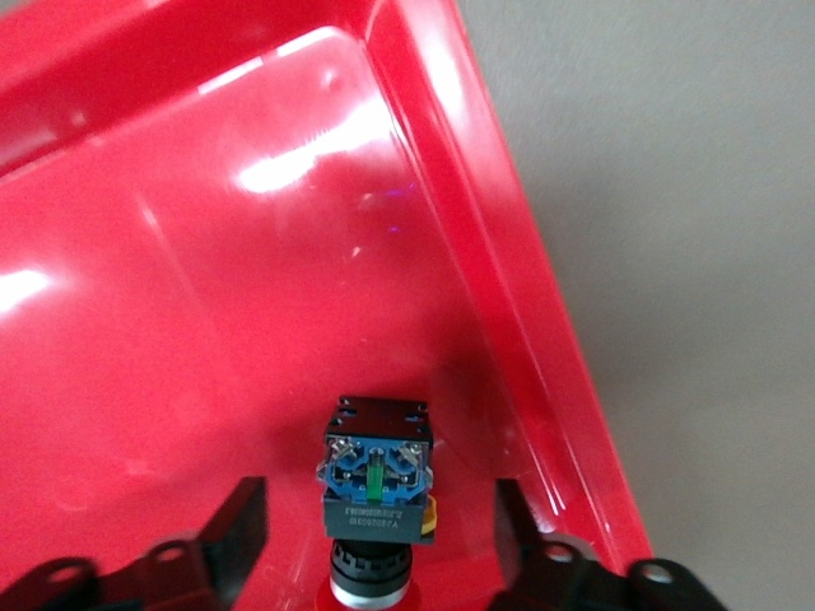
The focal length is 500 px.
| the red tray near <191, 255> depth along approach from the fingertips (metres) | 0.007 |
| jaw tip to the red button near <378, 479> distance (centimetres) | 1.1 |
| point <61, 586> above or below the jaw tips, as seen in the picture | below |
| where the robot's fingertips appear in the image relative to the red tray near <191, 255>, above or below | below |
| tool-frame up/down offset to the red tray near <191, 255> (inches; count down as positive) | -3.2 |
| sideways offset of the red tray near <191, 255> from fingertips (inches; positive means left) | 2.5 |
